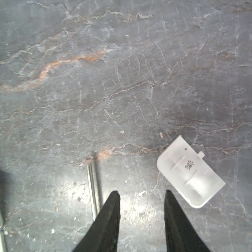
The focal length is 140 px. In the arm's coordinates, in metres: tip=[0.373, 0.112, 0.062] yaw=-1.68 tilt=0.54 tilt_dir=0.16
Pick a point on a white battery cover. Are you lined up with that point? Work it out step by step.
White battery cover: pixel (190, 172)
Where the gripper would land: (148, 175)
Gap right in the image ≈ 0.041 m
Gap up in the image ≈ 0.006 m
Image right, in the arm's axes = (cos(yaw), sin(yaw)) = (cos(-1.68), sin(-1.68)) = (-0.109, -0.994)
Image up, in the arm's axes = (-sin(yaw), cos(yaw)) = (0.994, -0.109)
Move = gap right · image right + gap up · image up = 0.041 · (-0.109, -0.994) + 0.006 · (0.994, -0.109) = (0.001, -0.041) m
Target = tip + move = (0.373, 0.112) + (0.001, -0.041) = (0.374, 0.071) m
Length of the move = √(0.001² + (-0.041)²) = 0.041 m
Lined up (within 0.02 m)? 0.041 ≥ 0.02, so no
